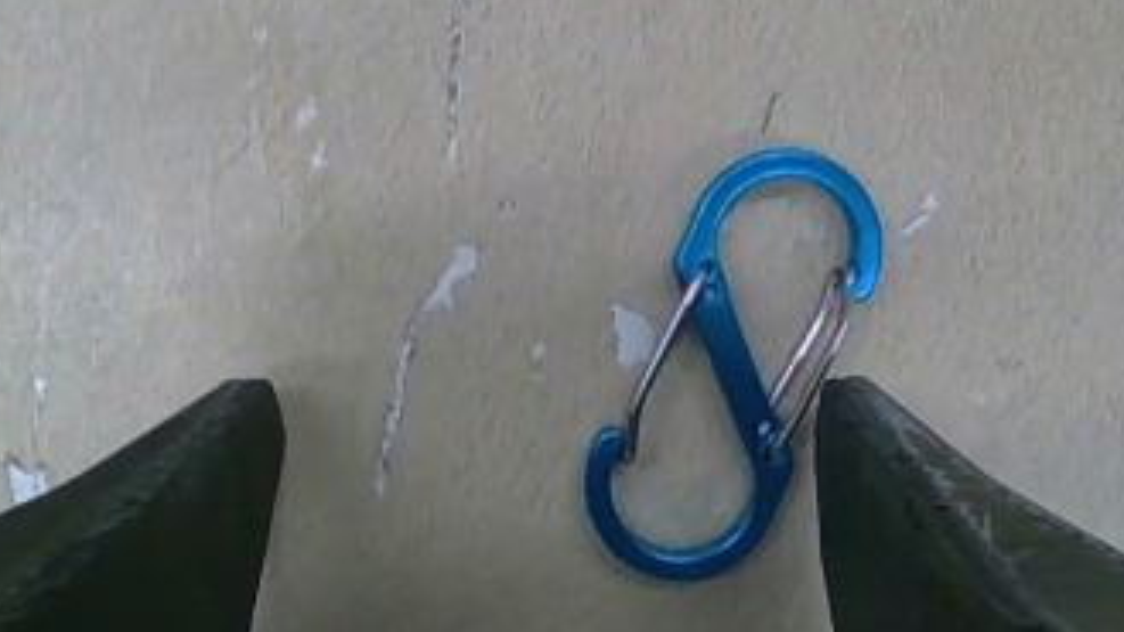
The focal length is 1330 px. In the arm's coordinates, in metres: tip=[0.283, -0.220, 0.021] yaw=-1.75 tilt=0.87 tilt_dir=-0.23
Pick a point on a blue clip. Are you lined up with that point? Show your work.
Blue clip: pixel (763, 411)
Going straight down, the gripper lands at: (544, 401)
Gap right in the image ≈ 0.025 m
Gap up in the image ≈ -0.001 m
Image right, in the arm's axes = (cos(yaw), sin(yaw)) = (cos(-1.75), sin(-1.75)) = (-0.178, -0.984)
Image up, in the arm's axes = (-sin(yaw), cos(yaw)) = (0.984, -0.178)
Move = gap right × image right + gap up × image up = 0.025 × (-0.178, -0.984) + (-0.001) × (0.984, -0.178) = (-0.005, -0.024) m
Target = tip + move = (0.283, -0.220) + (-0.005, -0.024) = (0.278, -0.244) m
Distance to move = √((-0.005)² + (-0.024)²) = 0.025 m
Lined up (within 0.02 m)? 0.025 ≥ 0.02, so no
